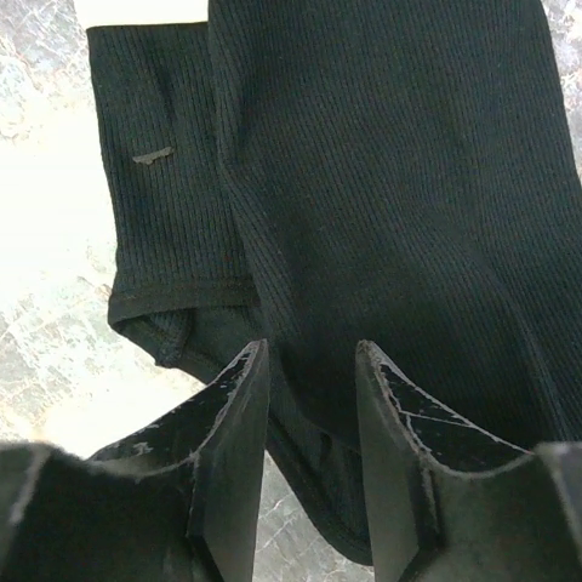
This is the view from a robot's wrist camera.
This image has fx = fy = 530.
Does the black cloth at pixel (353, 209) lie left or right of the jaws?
That's right.
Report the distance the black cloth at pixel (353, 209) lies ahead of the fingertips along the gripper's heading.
4.1 centimeters from the fingertips.
